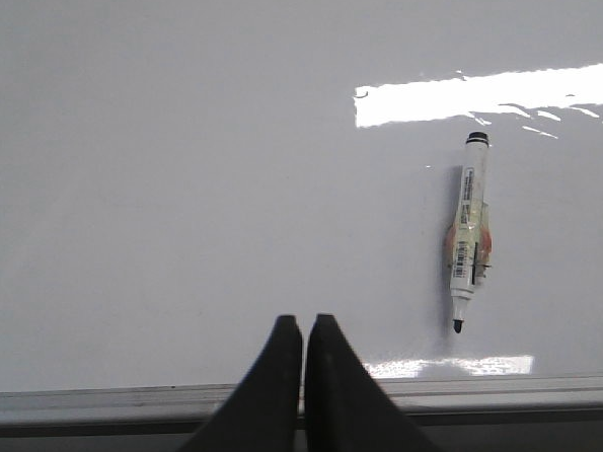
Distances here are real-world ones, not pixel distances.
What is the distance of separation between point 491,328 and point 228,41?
295 millimetres

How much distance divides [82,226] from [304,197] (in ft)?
0.520

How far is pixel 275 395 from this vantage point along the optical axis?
0.263 feet

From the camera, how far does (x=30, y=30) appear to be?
41.3 centimetres

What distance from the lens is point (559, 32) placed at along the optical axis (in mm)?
397

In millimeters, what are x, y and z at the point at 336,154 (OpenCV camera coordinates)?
(27, -53, 371)

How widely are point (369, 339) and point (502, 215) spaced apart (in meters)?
0.129

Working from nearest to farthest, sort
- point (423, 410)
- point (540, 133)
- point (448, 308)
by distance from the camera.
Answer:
point (423, 410)
point (448, 308)
point (540, 133)

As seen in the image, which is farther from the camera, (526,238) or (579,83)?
(579,83)

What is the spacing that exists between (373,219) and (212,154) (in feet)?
0.424

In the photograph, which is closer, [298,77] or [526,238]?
[526,238]

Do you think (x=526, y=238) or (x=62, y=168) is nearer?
(x=526, y=238)

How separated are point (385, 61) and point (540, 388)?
0.259m

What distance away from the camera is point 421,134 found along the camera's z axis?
0.374 meters

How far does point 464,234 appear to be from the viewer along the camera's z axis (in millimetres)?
326

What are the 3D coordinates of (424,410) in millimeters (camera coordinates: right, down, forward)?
(75, 113, 312)

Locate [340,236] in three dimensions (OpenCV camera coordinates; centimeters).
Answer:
(2.7, 0.7, 35.0)

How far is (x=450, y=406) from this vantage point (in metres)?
0.312

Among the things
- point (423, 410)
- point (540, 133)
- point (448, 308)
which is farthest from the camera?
point (540, 133)

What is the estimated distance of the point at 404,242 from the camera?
0.348 meters

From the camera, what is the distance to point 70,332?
1.095 ft

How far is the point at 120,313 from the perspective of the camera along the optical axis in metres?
0.337

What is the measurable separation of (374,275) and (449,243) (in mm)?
54
